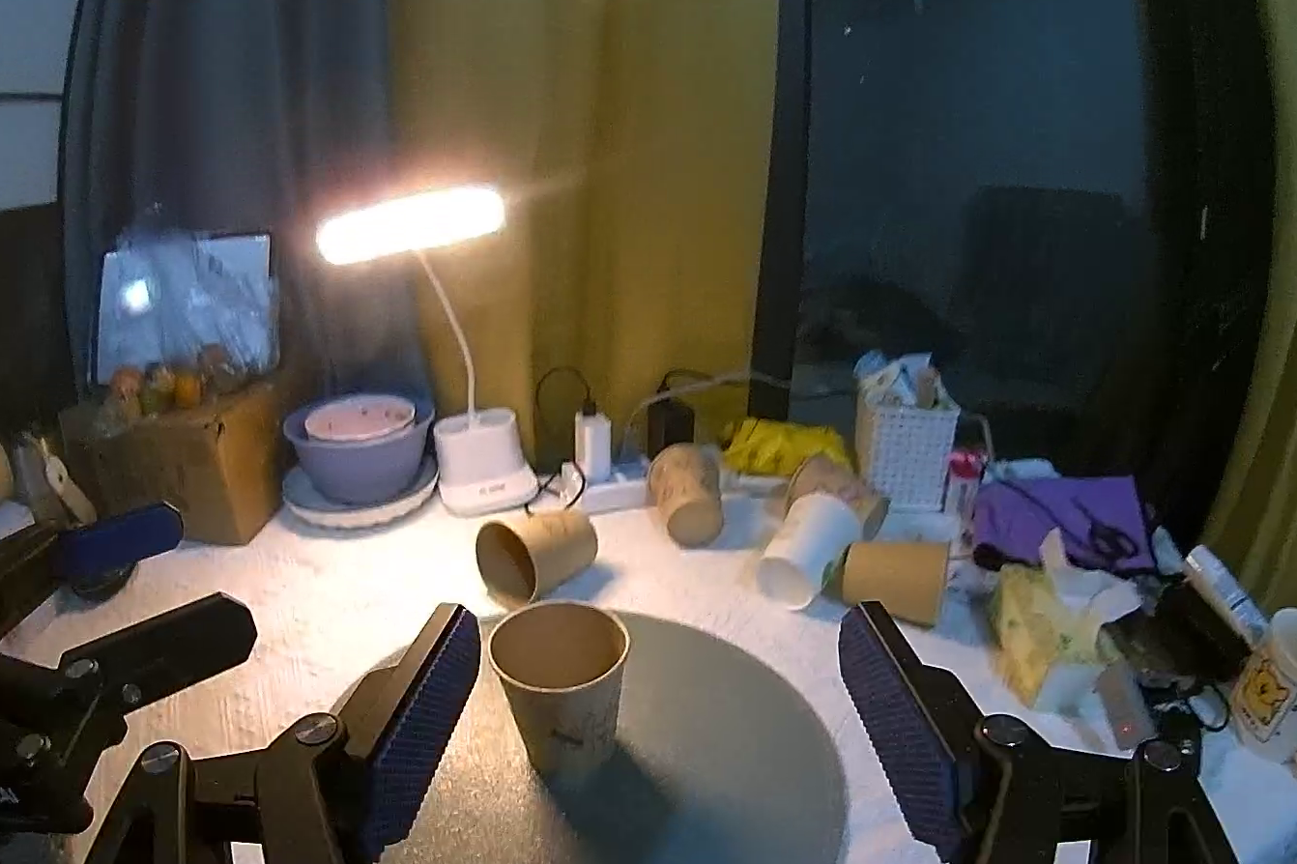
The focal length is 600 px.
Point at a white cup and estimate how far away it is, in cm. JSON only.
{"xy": [820, 526], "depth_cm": 45.9}
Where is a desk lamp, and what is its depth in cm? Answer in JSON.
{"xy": [486, 474], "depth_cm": 61.1}
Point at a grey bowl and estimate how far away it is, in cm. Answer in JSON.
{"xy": [358, 474], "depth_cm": 52.6}
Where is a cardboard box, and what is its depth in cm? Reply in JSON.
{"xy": [208, 460], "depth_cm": 43.5}
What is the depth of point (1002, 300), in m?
0.772
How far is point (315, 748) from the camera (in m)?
0.066
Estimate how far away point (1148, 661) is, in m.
0.312
